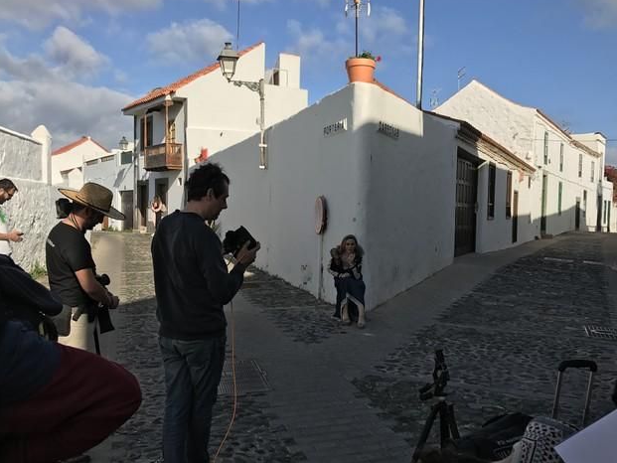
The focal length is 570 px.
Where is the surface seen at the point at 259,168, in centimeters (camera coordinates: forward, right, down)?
(1276, -109, -142)

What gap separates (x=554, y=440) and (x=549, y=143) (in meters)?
27.2

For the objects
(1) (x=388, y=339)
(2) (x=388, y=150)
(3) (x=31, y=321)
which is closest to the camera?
(3) (x=31, y=321)

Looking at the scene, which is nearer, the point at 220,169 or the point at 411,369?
the point at 220,169

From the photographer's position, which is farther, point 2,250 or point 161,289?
point 2,250

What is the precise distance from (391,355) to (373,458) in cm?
262

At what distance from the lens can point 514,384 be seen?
5.26 m

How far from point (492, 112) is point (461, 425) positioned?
76.1 feet

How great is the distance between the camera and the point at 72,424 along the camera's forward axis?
1.54 metres

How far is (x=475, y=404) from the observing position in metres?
4.68

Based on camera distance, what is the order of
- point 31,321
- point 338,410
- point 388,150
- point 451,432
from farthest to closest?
point 388,150 > point 338,410 > point 451,432 > point 31,321

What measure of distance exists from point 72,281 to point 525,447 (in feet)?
9.02

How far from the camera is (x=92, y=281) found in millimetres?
3565

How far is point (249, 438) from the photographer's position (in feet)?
13.1

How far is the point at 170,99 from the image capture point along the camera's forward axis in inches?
982

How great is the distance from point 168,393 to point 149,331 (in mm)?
4422

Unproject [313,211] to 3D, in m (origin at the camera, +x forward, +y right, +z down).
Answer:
(9.81, 0.09, -0.35)

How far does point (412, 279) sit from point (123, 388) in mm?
9158

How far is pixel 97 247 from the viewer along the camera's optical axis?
18015mm

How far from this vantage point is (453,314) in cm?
849

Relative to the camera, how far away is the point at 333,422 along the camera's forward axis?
4324mm

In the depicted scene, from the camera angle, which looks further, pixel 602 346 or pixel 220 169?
pixel 602 346

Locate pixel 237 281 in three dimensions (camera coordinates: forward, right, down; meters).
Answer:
(3.03, -0.38, 0.27)
